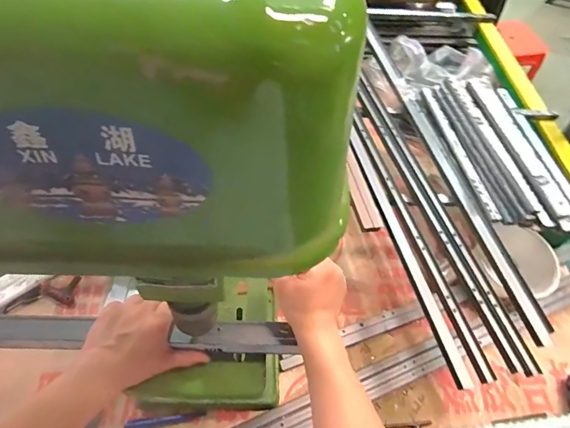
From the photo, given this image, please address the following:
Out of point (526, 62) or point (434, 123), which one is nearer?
point (434, 123)

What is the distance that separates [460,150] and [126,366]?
75.6cm

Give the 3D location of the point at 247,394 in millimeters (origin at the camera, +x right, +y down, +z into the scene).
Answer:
(-50, 236, 521)

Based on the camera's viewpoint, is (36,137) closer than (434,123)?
Yes

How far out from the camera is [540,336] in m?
0.65

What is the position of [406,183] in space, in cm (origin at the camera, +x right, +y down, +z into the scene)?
(24.8, -6.3, 82.7)

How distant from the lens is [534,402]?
78.1 cm

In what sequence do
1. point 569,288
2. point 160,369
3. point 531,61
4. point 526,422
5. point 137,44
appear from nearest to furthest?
point 137,44
point 160,369
point 526,422
point 569,288
point 531,61

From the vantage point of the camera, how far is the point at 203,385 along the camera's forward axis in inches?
20.46

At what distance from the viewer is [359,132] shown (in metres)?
0.85

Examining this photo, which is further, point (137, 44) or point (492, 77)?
point (492, 77)

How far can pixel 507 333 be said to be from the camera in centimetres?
66.5

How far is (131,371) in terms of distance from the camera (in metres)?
0.45

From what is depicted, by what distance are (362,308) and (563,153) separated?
1.927 ft

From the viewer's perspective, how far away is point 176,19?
92 millimetres

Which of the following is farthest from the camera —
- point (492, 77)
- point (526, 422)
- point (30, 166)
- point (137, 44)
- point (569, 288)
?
point (492, 77)

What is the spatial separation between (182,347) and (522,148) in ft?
2.63

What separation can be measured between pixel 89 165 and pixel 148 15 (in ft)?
0.17

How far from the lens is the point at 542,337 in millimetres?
651

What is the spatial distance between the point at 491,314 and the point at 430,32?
0.94 metres

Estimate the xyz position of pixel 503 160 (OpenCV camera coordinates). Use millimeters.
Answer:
(426, -105, 800)

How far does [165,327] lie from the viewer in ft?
1.59

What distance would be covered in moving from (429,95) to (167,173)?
3.089 ft
